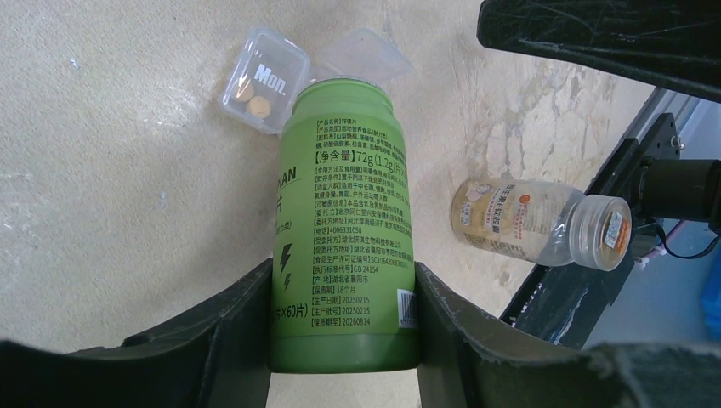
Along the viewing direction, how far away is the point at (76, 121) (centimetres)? about 13.9 cm
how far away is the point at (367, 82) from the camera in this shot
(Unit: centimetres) about 13.9 cm
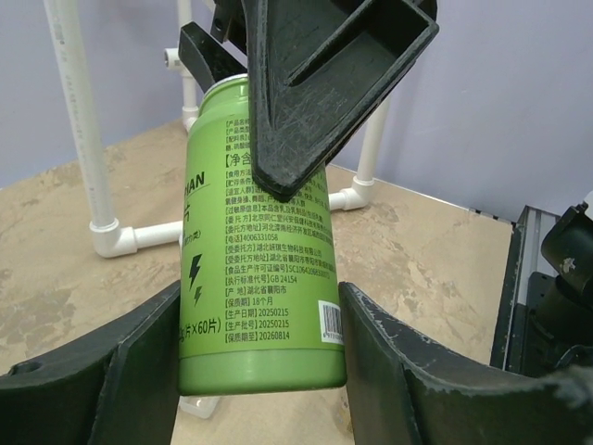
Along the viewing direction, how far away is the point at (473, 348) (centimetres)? about 43.9 cm
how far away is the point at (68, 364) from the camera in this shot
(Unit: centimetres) about 7.3 cm
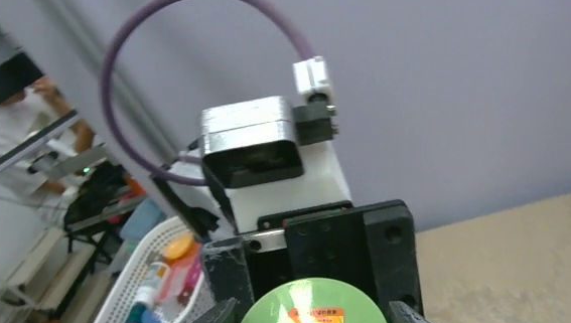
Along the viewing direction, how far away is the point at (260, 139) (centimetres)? about 18.1 cm
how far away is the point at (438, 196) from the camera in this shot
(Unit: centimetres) about 75.6 cm
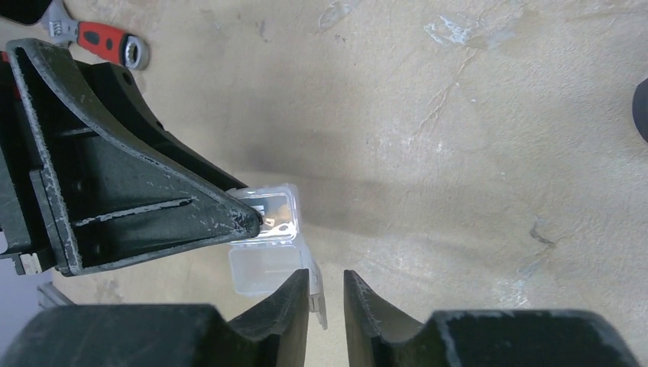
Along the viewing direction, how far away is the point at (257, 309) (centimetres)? about 9.1 cm
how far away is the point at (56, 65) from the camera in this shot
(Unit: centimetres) about 13.5 cm
